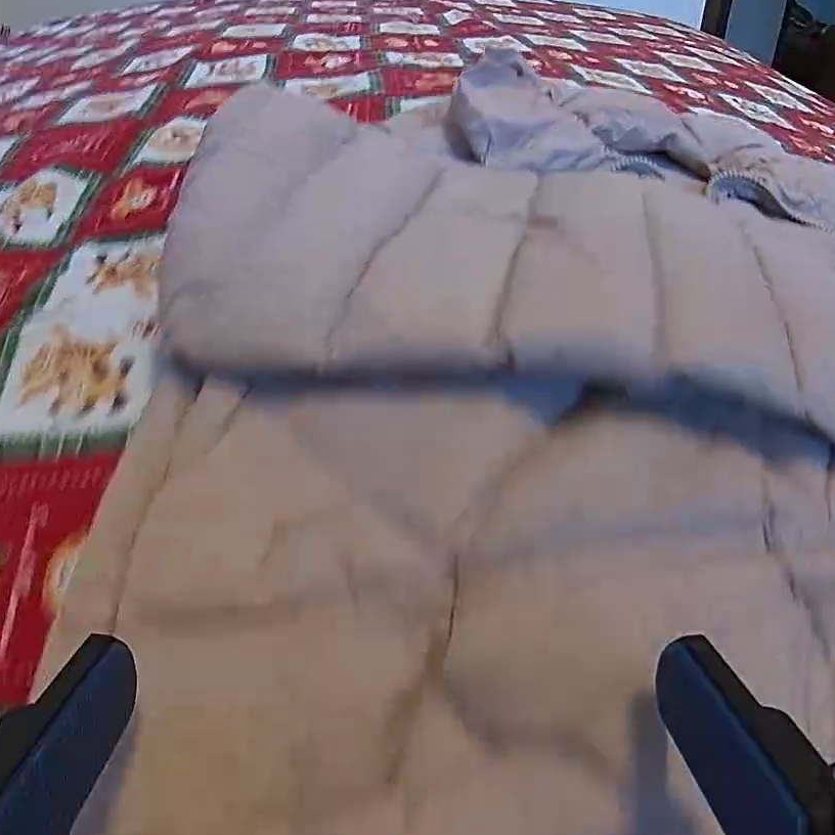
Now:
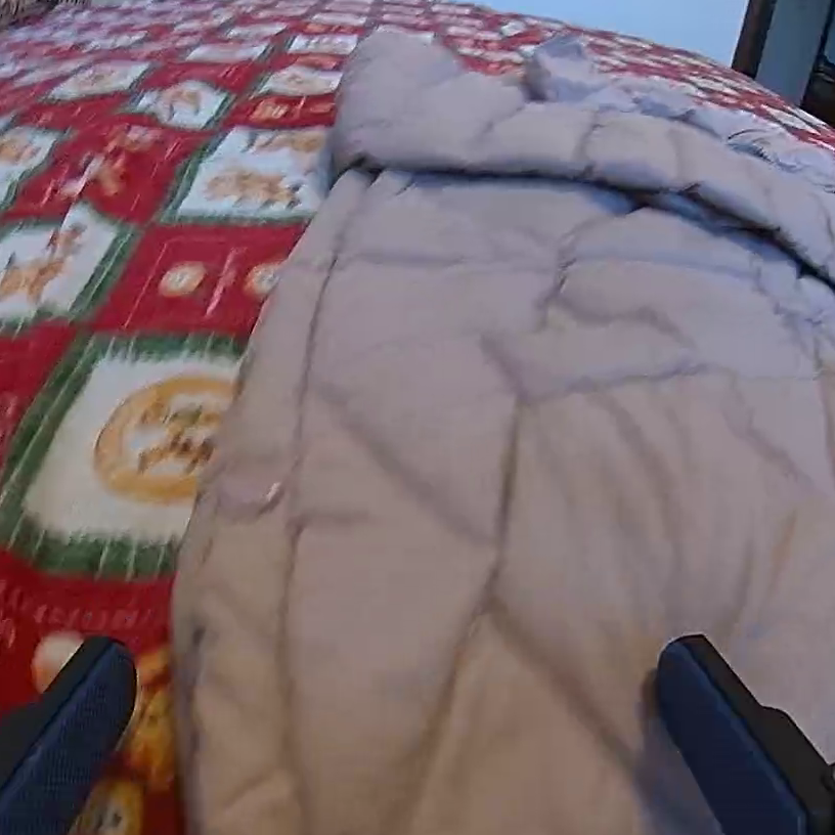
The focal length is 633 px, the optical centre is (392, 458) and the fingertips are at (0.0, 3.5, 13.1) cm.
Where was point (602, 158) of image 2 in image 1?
[531, 337]
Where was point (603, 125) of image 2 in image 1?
[540, 232]
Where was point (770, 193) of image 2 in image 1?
[794, 344]
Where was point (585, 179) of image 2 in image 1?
[506, 375]
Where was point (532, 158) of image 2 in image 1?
[422, 348]
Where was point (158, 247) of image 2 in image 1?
out of view
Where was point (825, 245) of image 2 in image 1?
out of view
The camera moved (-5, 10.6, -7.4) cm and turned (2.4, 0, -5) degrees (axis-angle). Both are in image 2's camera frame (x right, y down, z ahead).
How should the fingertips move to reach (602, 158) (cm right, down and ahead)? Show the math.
Match in image 1: (531, 337)
Lens distortion: too large to triangulate
Depth by eye ≈ 24.0 cm
Right of the camera ≈ 9.1 cm
Down from the camera ≈ -13.0 cm
Offset = (right, down, depth) - fingertips = (9.1, -13.0, 24.0) - (0.0, 3.5, 13.1) = (9.1, -16.5, 10.9) cm
Between the fingers? no
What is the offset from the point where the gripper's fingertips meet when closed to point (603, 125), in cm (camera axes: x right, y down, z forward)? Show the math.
Match in image 1: (540, 232)
Lens distortion: too large to triangulate
Depth by eye ≈ 27.3 cm
Right of the camera ≈ 10.6 cm
Down from the camera ≈ -16.7 cm
Offset = (right, down, depth) - fingertips = (10.6, -16.7, 27.3) - (0.0, 3.5, 13.1) = (10.6, -20.2, 14.2) cm
Between the fingers? no
